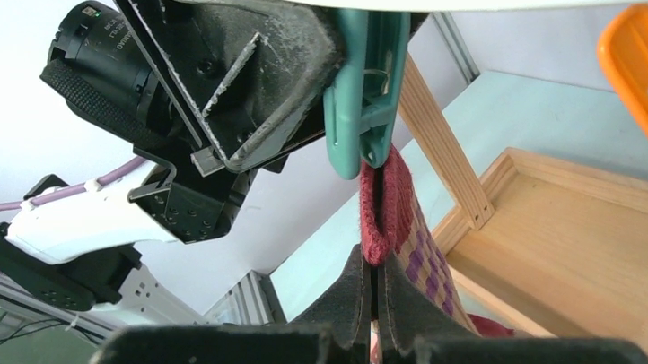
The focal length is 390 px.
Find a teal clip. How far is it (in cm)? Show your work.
Pixel: (361, 97)
Edge pixels: (328, 88), (398, 99)
Span in pixels = √((398 - 328)² + (99 - 88)²) = 71 px
Physical span ≈ 2.0 cm
Distance = focal length · physical span / span in pixels = 390 · 2.0 / 71 = 11.0 cm
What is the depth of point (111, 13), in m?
0.211
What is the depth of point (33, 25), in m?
0.593
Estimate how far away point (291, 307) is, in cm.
77.9
